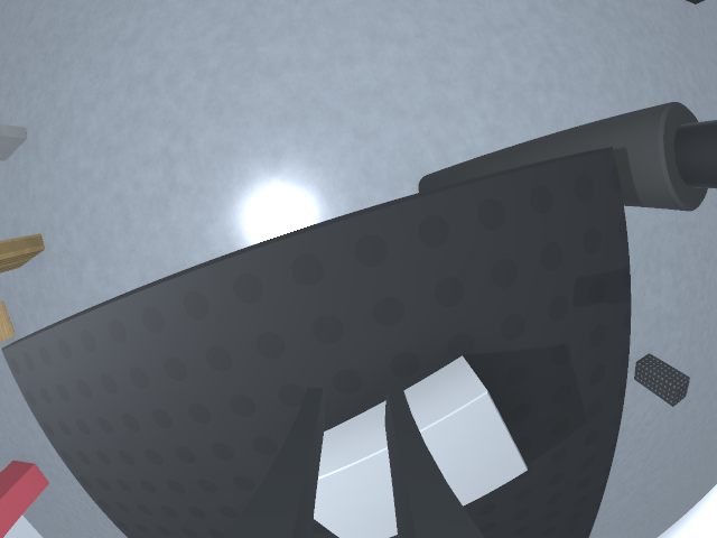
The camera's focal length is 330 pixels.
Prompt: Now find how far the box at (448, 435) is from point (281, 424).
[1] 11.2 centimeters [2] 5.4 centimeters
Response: 1

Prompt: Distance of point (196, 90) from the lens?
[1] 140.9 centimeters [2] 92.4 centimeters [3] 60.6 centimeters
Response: 2

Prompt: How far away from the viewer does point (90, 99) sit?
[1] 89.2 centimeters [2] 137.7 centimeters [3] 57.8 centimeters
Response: 1

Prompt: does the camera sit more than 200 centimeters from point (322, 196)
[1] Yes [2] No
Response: 2

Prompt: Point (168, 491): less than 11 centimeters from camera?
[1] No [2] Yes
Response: 1

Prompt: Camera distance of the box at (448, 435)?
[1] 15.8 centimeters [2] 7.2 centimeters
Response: 1

